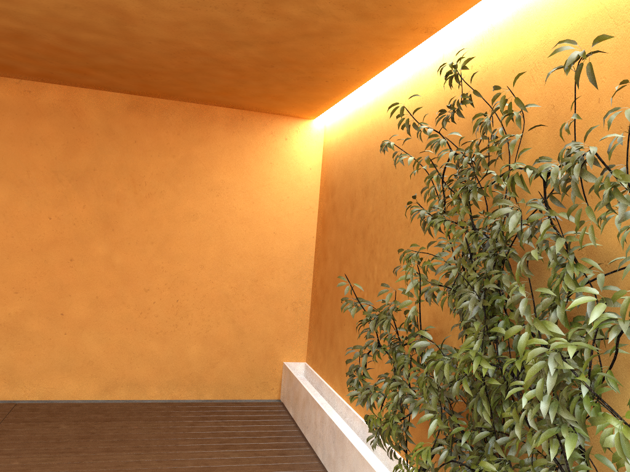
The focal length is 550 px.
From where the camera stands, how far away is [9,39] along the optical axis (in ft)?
12.9

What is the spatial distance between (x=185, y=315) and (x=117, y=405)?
104 centimetres

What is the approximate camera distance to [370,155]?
4450 millimetres

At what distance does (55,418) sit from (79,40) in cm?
313

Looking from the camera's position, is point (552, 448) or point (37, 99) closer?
point (552, 448)

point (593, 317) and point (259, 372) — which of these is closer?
point (593, 317)

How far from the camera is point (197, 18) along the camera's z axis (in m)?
3.26

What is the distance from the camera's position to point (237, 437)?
4.61 m

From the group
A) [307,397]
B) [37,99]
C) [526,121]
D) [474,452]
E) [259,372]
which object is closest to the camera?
[474,452]

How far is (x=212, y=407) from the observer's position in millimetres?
5338

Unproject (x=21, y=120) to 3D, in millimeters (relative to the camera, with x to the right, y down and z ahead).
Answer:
(-2740, -1081, 5088)

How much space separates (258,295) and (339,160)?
1661mm

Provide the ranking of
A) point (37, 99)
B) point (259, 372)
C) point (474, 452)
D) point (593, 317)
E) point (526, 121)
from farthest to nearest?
point (259, 372) → point (37, 99) → point (526, 121) → point (474, 452) → point (593, 317)

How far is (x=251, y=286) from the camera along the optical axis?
5688 millimetres

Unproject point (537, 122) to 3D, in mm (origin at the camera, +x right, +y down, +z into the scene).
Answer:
(990, -505, 2428)

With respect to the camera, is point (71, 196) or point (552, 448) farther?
point (71, 196)

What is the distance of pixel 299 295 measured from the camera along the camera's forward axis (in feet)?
19.1

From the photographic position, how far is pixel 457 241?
241cm

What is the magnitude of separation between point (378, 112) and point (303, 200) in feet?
5.61

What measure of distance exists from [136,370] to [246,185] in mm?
2149

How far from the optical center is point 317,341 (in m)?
5.49

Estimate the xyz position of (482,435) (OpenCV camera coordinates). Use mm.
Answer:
(646, 772, 2110)

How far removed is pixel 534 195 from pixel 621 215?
88 centimetres
